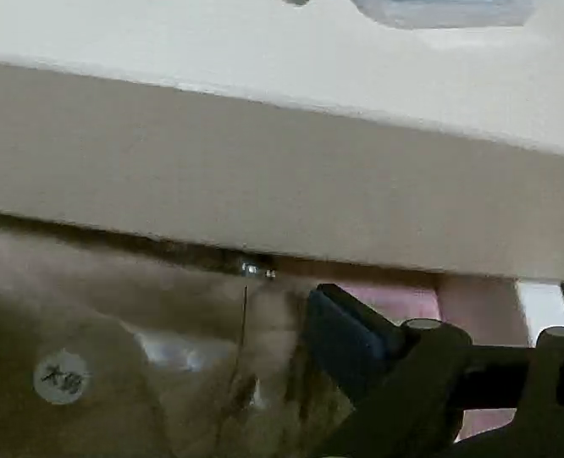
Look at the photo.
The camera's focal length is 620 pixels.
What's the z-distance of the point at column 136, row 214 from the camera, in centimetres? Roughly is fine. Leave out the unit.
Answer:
14
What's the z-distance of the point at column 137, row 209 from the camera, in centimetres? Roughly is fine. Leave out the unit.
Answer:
14
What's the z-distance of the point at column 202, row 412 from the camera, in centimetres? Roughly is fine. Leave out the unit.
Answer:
15
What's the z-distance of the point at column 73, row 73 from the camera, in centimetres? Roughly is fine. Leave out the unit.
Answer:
11
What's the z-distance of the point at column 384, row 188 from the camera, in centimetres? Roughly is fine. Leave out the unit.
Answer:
14
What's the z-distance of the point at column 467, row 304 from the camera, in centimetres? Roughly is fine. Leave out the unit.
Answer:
20
